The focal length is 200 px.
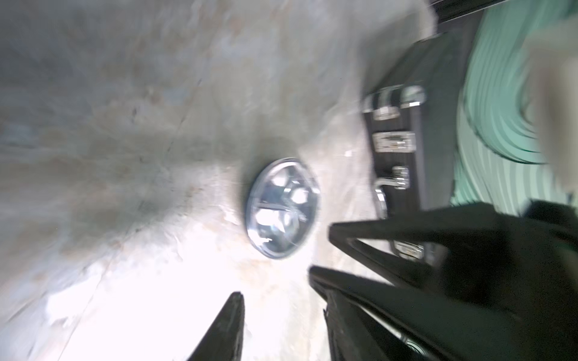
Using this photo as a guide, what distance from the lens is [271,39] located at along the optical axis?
161mm

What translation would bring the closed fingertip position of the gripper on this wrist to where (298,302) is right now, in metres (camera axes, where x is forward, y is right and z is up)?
(0.126, 0.015, -0.072)

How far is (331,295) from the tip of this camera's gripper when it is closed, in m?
0.022

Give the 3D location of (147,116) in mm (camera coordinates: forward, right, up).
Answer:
(112, -76, 35)

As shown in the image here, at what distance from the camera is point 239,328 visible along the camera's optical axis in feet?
0.265

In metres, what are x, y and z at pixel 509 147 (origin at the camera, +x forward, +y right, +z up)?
(0.415, 0.461, 0.069)

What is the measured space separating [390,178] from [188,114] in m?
0.259

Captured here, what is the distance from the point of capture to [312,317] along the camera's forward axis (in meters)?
0.243

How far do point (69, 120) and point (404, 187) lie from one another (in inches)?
12.67

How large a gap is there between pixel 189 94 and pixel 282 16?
0.343 ft

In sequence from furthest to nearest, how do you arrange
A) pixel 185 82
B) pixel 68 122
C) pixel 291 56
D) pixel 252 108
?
pixel 291 56 → pixel 252 108 → pixel 185 82 → pixel 68 122

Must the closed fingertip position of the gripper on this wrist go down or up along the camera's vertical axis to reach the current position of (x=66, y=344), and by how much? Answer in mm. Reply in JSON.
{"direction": "down", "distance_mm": 24}

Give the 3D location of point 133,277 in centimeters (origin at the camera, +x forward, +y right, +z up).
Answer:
(11.5, -8.6, -5.1)

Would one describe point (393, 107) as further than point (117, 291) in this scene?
Yes

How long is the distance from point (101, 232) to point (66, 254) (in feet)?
0.048

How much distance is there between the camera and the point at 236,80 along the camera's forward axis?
5.68 inches

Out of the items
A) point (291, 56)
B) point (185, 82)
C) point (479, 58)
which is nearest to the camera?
point (185, 82)

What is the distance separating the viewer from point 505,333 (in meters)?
0.065

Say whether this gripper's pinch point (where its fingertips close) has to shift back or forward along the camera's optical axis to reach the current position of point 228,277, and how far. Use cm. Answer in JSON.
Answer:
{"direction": "forward", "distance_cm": 6.2}

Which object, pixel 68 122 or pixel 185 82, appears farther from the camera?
pixel 185 82

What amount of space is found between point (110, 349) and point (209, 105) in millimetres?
144

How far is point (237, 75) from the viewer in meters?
0.144

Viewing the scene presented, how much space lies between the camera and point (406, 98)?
0.222 meters

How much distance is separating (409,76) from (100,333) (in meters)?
0.344

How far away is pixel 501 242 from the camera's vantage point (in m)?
0.089

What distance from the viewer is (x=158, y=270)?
12.4 cm

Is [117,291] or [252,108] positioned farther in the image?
[252,108]
